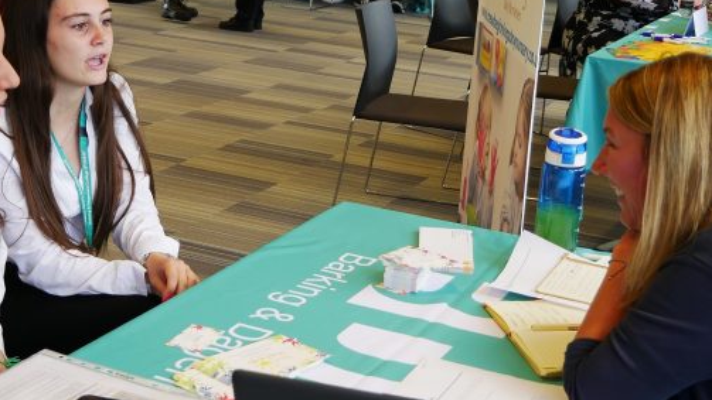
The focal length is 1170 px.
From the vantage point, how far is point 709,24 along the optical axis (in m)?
5.34

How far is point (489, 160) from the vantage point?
139 inches

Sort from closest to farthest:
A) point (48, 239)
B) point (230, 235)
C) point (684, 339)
point (684, 339)
point (48, 239)
point (230, 235)

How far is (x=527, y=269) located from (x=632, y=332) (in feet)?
1.99

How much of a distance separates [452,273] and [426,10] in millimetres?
8553

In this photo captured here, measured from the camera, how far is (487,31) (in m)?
3.65

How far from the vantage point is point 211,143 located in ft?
18.0

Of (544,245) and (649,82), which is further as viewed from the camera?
(544,245)

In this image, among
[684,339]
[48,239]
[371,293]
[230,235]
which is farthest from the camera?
[230,235]

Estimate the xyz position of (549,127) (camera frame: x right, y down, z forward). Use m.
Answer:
(1.03, -0.38, 6.24)

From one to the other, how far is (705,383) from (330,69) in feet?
19.8

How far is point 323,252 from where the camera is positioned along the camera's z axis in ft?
7.12

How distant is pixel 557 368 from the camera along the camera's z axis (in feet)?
5.52

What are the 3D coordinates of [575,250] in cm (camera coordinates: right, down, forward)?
(43, 10, 234)

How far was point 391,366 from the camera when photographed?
1695 millimetres

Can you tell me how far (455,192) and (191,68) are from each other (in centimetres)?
263

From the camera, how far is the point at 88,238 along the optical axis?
254 centimetres

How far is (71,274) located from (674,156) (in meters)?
1.35

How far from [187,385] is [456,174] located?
12.7 ft

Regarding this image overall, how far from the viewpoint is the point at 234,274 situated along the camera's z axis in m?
2.01

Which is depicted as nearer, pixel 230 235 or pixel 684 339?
pixel 684 339

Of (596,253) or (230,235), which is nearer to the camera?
(596,253)

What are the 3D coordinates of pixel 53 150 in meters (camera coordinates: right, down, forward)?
(-0.63, -0.10, 2.41)
